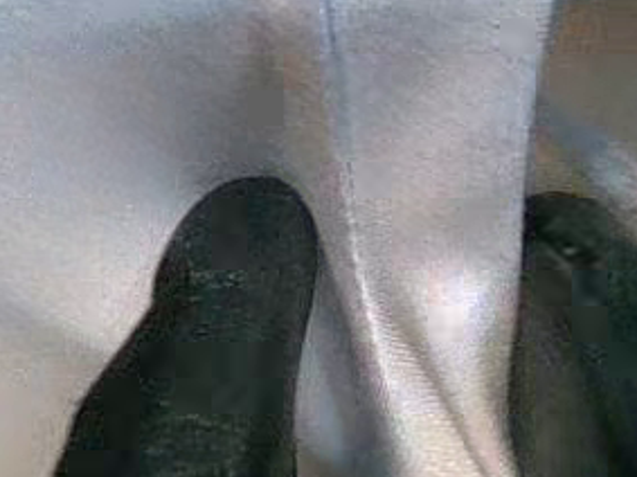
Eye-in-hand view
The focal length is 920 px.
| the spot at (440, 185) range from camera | 8.3 cm |
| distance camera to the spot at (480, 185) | 8.2 cm |
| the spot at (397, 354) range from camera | 9.2 cm |
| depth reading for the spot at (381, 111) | 8.1 cm |
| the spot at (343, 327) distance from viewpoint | 9.5 cm |
